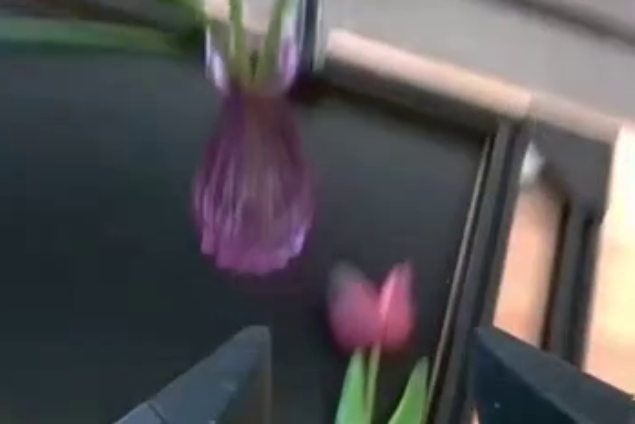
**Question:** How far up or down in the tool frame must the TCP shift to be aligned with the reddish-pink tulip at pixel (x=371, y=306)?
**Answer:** Down: 82 mm.

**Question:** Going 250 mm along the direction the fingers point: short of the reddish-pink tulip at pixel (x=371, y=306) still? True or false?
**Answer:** False.

